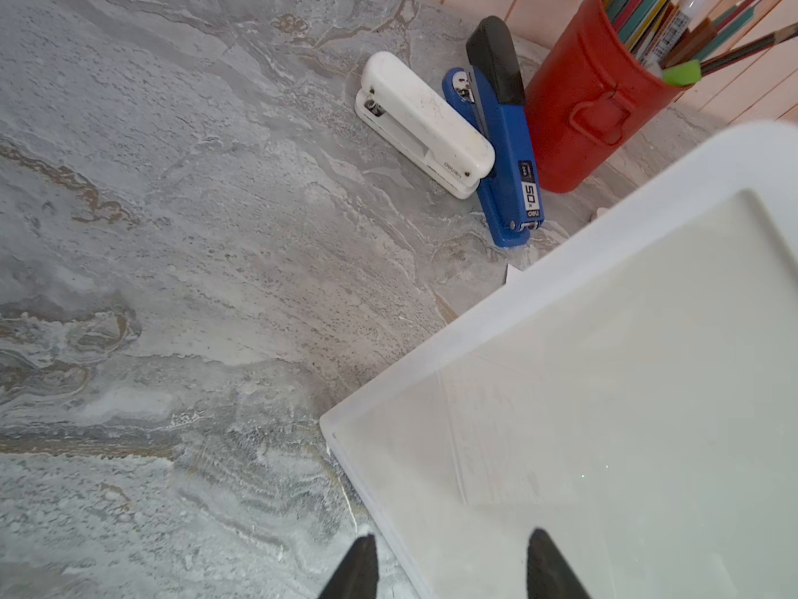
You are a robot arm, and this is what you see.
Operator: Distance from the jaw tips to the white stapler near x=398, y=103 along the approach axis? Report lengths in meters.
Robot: around 0.231m
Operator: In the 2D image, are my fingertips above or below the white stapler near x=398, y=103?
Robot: below
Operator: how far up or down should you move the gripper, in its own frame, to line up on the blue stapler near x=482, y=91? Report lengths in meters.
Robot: 0.107m up
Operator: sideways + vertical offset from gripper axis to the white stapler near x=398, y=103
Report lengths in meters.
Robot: 0.035m to the left; 0.098m up
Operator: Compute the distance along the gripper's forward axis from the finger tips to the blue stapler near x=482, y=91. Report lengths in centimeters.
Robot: around 26.9cm
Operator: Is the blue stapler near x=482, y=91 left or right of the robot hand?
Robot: right
